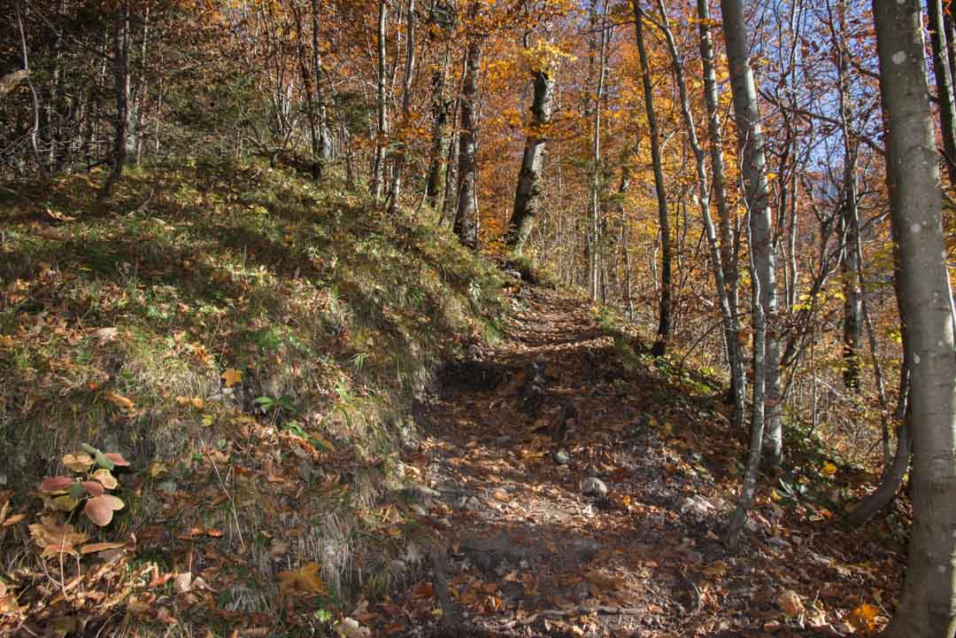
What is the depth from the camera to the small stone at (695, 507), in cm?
463.3
